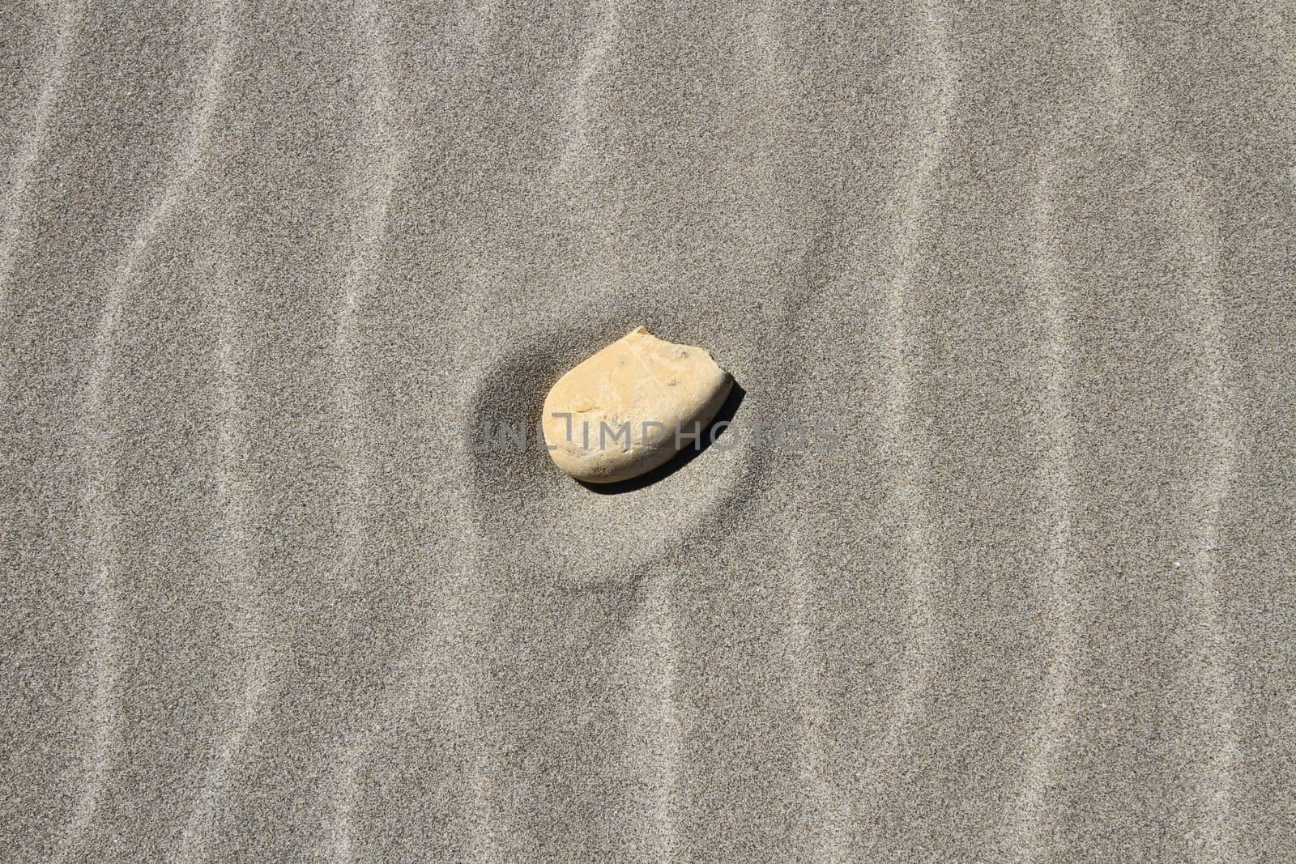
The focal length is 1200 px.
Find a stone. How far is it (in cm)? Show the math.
Position in the image: (632, 407)
Edges: (547, 447), (718, 365)
Apparent span = sqrt((718 - 547)^2 + (447 - 365)^2) = 190 px
Real span ≈ 6.2 cm
Distance from the camera = focal length * real span / apparent span = 1200 * 6.2 / 190 = 39.2 cm
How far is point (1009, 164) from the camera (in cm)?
41.1
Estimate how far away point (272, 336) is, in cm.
40.9
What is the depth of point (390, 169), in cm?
41.7
